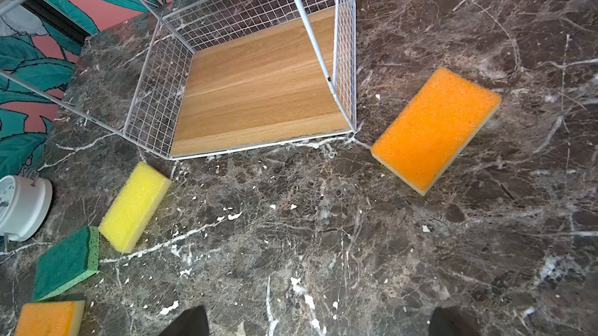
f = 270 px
<question>To stack the orange rectangular foam sponge at (450, 109) on top of the yellow sponge at (123, 225), which way across the picture must the orange rectangular foam sponge at (450, 109) be moved, left or right?
[a] right
[b] left</question>
<answer>[b] left</answer>
<question>Seen from the camera, would moving leftward make the gripper's sideways miss of the orange rectangular foam sponge at (450, 109) worse?
[a] yes
[b] no</question>
<answer>[a] yes</answer>
<question>Trimming the picture strip by strip from its bottom, does the orange rectangular foam sponge at (450, 109) survive longer than the yellow sponge at (123, 225)?
[a] no
[b] yes</question>
<answer>[b] yes</answer>
<question>If this photo were printed on thin paper and viewed from the printed side, on which side would the yellow sponge at (123, 225) be: left or right?
[a] left
[b] right</question>
<answer>[a] left</answer>
<question>If this photo were turned upside down, which would then appear lower in it: the yellow sponge at (123, 225) or the orange rectangular foam sponge at (450, 109)?
[a] the orange rectangular foam sponge
[b] the yellow sponge</question>
<answer>[a] the orange rectangular foam sponge</answer>
